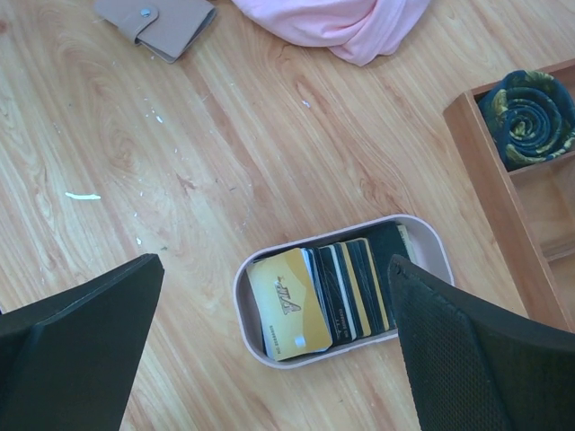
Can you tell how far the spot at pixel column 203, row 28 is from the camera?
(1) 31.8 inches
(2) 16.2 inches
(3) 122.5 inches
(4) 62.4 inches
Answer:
2
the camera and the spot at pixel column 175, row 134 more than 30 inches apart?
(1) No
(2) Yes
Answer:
1
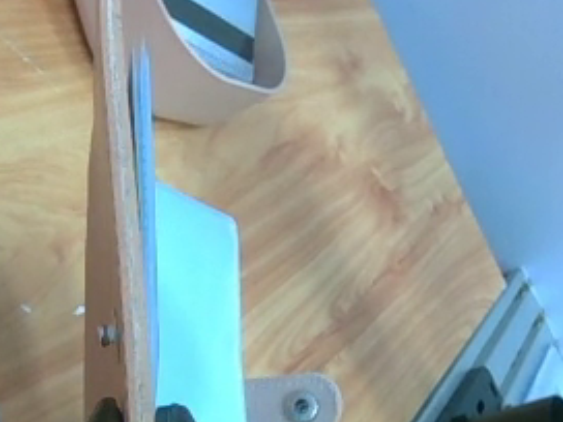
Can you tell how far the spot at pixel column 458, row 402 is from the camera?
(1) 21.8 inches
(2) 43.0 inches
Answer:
1
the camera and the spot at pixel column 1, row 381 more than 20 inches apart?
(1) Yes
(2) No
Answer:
2
